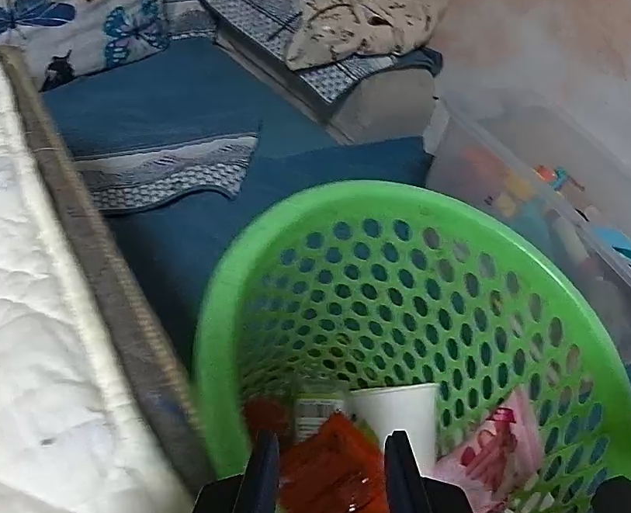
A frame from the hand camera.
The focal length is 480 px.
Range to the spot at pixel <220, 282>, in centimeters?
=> 20.7 cm
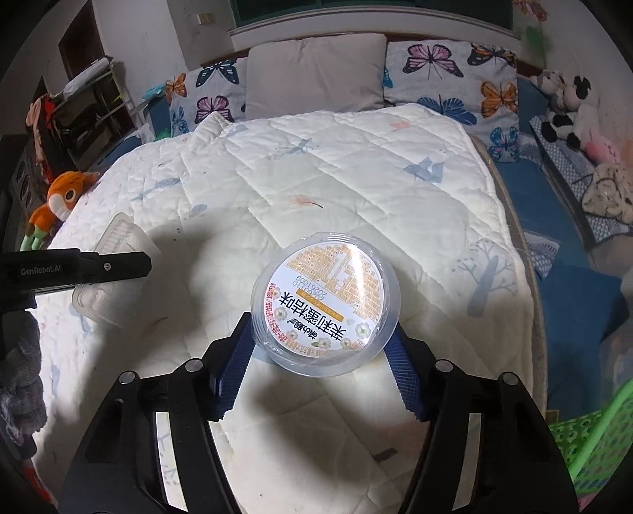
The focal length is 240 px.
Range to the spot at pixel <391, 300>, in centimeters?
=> 10.4 cm
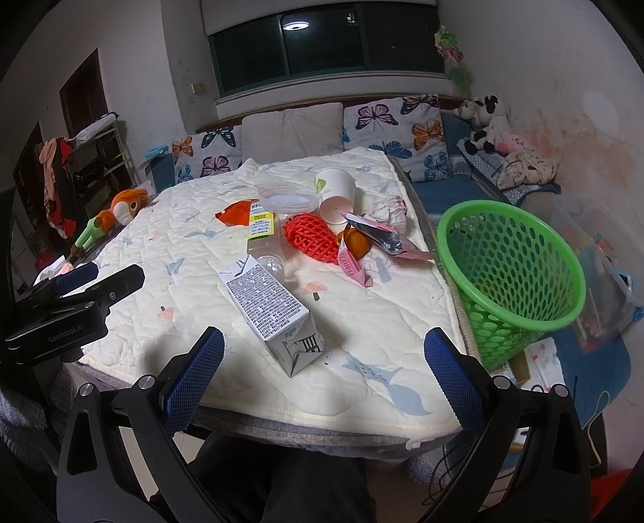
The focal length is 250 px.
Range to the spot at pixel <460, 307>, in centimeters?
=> 24.2 cm
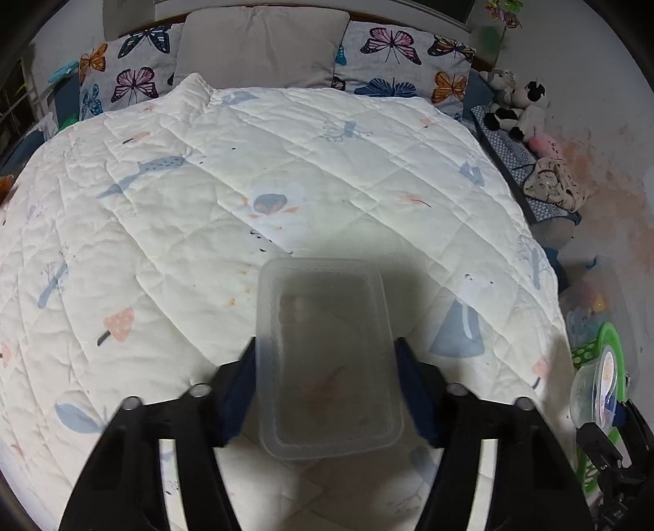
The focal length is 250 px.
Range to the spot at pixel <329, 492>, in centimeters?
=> 9.3 cm
